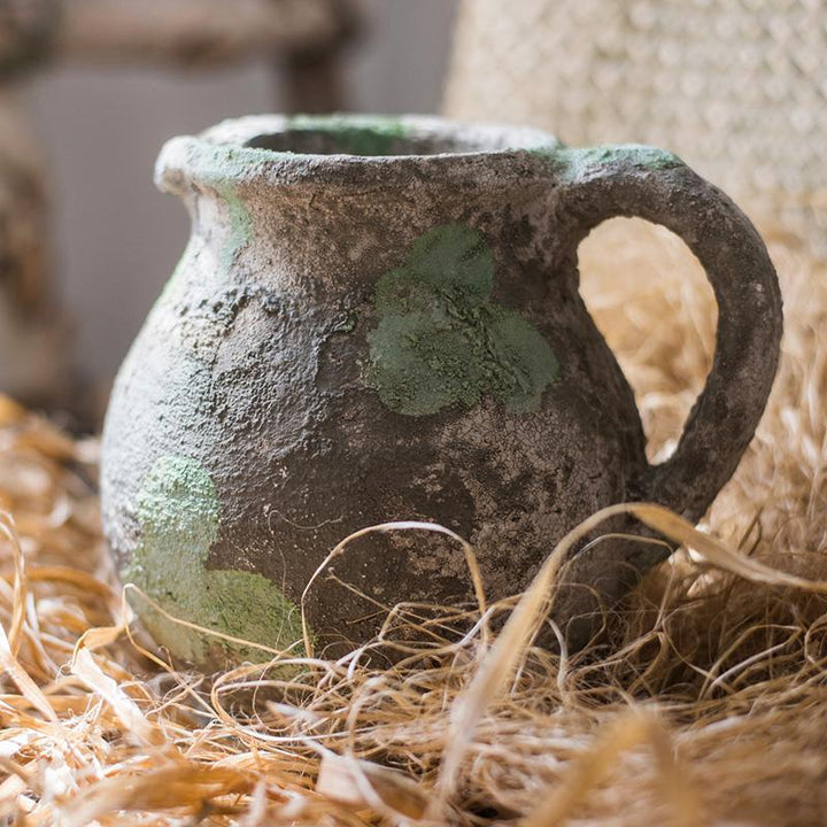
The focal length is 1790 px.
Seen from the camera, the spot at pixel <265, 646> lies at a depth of 19 in.
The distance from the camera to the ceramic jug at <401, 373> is 18 in.
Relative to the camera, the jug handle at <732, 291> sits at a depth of 19 in.
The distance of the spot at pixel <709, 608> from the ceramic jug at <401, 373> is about 5 in.
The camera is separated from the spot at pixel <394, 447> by 18 in.
